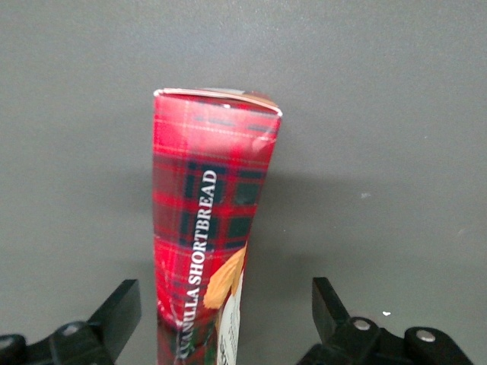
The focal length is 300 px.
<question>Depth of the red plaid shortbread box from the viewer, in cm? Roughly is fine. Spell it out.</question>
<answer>Ten centimetres</answer>
